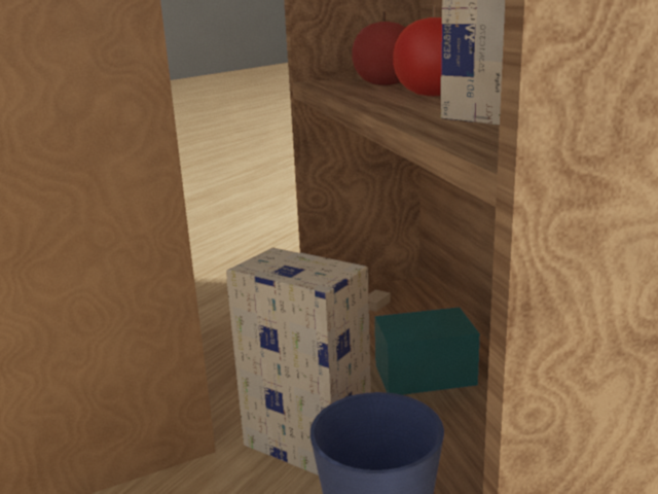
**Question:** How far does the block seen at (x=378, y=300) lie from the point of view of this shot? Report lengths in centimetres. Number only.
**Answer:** 80.8

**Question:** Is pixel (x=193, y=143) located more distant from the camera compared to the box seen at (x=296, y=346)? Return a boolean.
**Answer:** true

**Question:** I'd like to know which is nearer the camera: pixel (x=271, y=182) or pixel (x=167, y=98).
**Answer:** pixel (x=167, y=98)

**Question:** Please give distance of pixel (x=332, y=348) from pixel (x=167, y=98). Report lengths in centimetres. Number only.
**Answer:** 22.0

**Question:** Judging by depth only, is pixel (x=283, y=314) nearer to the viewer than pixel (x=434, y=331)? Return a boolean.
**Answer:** true

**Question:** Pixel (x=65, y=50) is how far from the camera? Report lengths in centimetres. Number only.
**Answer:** 45.1

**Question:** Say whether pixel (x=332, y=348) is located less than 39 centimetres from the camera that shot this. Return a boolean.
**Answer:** false

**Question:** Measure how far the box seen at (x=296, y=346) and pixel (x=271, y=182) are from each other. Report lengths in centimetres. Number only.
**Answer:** 97.1

